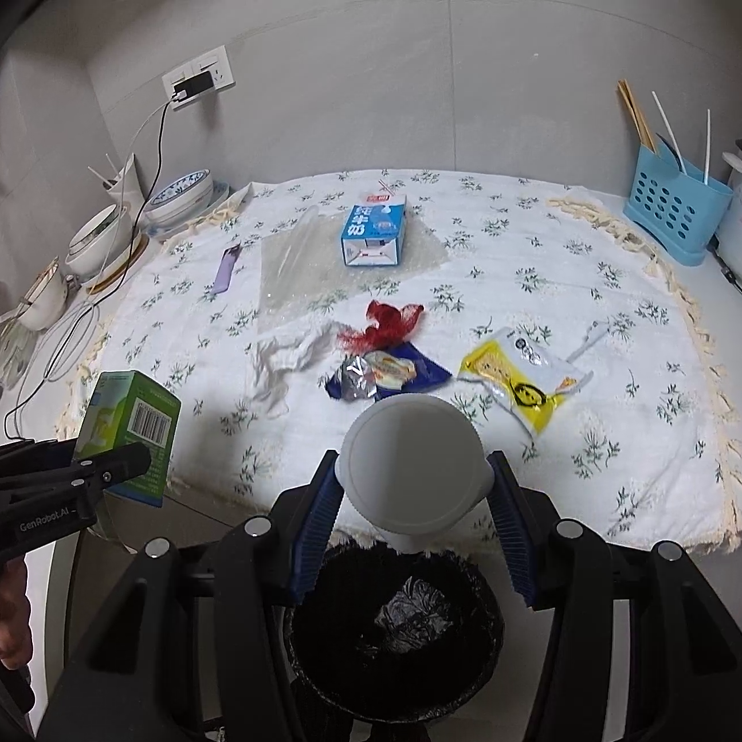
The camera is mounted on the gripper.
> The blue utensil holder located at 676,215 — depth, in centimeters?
About 37 centimeters.
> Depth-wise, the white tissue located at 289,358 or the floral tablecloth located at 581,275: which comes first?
The white tissue.
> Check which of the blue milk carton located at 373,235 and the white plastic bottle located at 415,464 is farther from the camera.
The blue milk carton.
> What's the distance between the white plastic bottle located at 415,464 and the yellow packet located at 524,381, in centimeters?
About 22 centimeters.
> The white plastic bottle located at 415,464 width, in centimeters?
About 4 centimeters.
